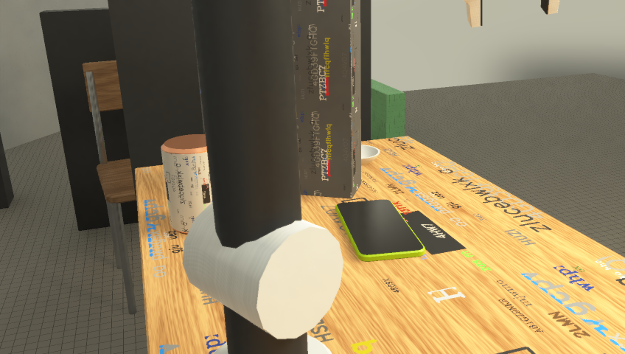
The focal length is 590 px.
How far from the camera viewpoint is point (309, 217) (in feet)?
2.491

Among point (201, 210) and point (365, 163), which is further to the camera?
point (365, 163)

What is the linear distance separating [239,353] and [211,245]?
7.8cm

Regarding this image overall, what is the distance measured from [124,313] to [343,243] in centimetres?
165.6

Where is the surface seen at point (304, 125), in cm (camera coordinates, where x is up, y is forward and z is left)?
(7.0, 80.0, 1.2)

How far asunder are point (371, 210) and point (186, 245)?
1.290 ft

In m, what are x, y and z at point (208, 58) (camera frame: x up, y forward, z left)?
(0.066, 0.330, 0.059)

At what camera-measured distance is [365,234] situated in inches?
27.11

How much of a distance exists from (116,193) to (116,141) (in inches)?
32.80

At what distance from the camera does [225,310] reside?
396 millimetres

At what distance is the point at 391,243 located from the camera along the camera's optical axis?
0.664 m

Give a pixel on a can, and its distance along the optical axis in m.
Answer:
[186,179], 0.692 m

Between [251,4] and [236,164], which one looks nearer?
[251,4]

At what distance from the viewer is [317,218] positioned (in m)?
0.756

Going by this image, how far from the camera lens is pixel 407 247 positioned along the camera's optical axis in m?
0.653

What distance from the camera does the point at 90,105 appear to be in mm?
2219

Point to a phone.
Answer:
[378,231]

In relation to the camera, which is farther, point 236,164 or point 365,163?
point 365,163

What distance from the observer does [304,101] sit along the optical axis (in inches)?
31.05
